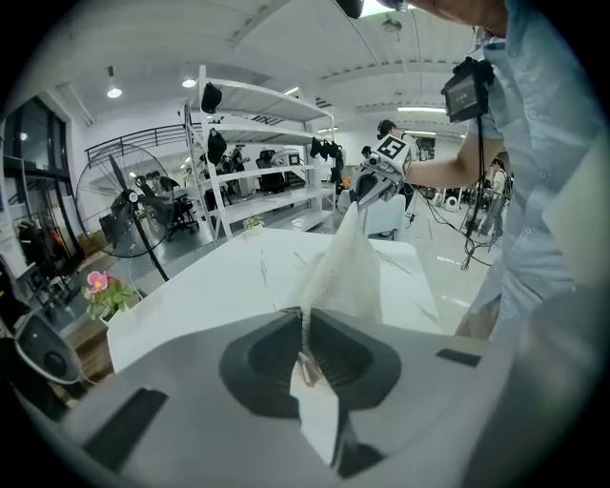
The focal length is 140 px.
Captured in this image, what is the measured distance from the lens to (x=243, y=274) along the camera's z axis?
1.227 ft

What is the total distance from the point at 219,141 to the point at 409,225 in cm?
298.3

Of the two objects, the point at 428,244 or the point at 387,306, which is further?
the point at 428,244

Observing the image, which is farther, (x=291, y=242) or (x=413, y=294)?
(x=291, y=242)

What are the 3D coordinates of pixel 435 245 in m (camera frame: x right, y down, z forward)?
(1.937, 0.077, 1.705)

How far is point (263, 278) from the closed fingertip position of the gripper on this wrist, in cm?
27.7

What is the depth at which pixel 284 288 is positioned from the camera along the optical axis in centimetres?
32.4

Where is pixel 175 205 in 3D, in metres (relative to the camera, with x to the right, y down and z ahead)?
(-1.998, -0.544, 1.766)

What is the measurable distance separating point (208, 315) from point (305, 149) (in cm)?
286.2

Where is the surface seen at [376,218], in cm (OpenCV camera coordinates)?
(85.1, -25.8, 160.3)

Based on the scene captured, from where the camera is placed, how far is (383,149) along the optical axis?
0.279 meters

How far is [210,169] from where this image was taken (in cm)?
92.6

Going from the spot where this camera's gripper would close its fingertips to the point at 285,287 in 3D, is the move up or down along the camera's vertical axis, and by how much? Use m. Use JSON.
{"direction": "down", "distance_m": 0.057}

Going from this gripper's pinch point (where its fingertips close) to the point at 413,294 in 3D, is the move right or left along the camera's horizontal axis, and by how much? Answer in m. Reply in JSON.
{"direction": "right", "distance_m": 0.230}

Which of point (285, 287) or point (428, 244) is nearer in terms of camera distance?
point (285, 287)

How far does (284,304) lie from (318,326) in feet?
0.679

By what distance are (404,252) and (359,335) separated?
442 millimetres

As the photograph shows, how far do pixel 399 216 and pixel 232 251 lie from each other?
1.940 meters

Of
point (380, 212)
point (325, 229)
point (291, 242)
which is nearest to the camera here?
point (291, 242)

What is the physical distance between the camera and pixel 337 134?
4.877 m

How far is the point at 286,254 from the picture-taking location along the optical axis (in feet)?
1.502

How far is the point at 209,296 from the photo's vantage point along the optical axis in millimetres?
302

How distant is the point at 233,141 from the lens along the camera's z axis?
1453mm

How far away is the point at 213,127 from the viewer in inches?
32.42

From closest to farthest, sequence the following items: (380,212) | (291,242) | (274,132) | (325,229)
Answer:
1. (291,242)
2. (274,132)
3. (380,212)
4. (325,229)

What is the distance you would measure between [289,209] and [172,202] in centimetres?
217.2

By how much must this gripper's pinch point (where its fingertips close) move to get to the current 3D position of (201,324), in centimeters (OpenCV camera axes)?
(-21.9, 12.0, 12.3)
